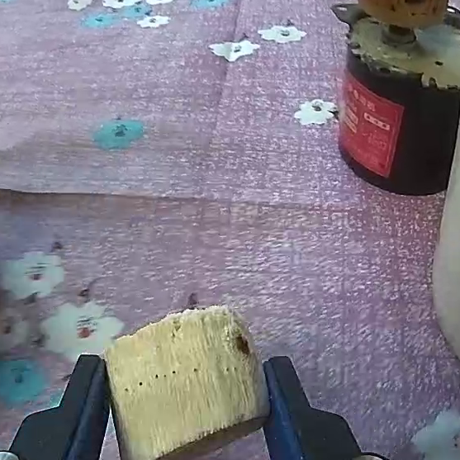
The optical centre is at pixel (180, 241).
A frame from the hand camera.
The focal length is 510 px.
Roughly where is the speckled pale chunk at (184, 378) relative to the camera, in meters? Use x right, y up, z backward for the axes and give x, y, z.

0.001, -0.029, -0.102

